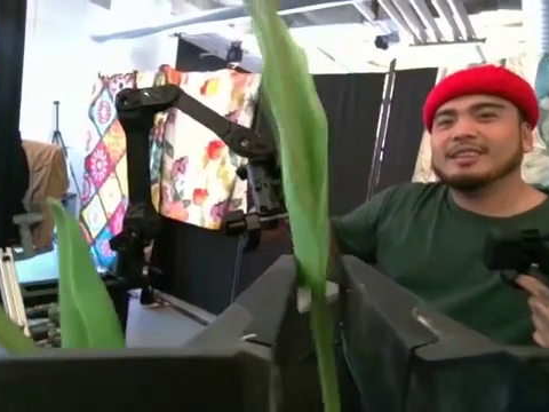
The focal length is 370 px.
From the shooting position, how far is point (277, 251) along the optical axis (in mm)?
2383

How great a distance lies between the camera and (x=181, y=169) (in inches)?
107.95

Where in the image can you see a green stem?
[308, 263]

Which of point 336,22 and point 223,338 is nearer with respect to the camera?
point 223,338

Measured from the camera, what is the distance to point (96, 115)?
3.353 metres

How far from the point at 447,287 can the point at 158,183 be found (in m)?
2.513

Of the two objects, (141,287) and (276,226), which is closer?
(276,226)

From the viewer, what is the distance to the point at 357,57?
446.8 centimetres

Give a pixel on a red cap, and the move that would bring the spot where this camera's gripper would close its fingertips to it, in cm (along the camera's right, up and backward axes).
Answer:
(482,92), offset (36.0, 22.5, -54.5)

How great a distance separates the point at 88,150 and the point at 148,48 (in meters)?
1.595

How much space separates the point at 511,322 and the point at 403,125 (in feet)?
4.474

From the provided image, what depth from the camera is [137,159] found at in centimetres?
78.4

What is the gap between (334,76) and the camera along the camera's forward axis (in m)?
2.112

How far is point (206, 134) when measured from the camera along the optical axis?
8.605 feet

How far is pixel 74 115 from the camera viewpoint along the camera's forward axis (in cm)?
435.0

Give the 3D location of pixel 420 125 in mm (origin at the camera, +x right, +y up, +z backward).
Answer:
(706, 390, -1772)

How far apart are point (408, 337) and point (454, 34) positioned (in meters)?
4.599

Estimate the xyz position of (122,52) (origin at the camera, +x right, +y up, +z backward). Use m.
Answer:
(-1.757, 1.786, -4.342)

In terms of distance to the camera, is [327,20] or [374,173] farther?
[327,20]
